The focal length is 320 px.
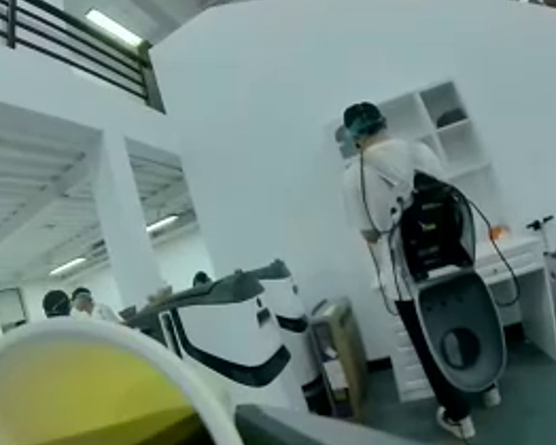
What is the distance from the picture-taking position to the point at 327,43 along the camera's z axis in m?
2.405

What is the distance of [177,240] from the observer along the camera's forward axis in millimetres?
5286

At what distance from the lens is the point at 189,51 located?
2.833 m

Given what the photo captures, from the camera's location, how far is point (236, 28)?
8.789ft

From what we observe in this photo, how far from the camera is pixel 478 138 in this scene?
2000 mm

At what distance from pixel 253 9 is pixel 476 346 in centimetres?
300.4

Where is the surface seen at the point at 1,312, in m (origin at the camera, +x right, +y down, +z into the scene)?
(-4.873, 1.553, 4.253)

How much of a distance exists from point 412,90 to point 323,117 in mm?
663

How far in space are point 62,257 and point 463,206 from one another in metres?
5.603

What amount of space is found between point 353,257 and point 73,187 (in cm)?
263.6

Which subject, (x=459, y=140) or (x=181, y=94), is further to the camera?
(x=181, y=94)

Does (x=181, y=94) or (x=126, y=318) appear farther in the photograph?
(x=181, y=94)

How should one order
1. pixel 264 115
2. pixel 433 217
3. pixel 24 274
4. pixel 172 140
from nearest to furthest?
pixel 433 217 < pixel 264 115 < pixel 172 140 < pixel 24 274

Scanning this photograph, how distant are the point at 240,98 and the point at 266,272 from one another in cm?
153.5

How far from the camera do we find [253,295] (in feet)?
4.668

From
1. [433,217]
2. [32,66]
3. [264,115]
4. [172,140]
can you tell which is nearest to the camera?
[433,217]

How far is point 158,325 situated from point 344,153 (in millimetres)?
1638

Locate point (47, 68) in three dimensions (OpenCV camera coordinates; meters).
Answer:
(-1.480, -1.060, 1.688)

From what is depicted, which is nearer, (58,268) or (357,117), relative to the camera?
(357,117)

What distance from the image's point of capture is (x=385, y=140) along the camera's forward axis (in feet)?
4.708

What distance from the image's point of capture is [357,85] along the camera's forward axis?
2.312 meters

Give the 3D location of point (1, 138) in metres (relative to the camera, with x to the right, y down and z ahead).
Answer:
(-2.037, -0.678, 1.837)

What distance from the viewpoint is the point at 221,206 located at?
8.831ft
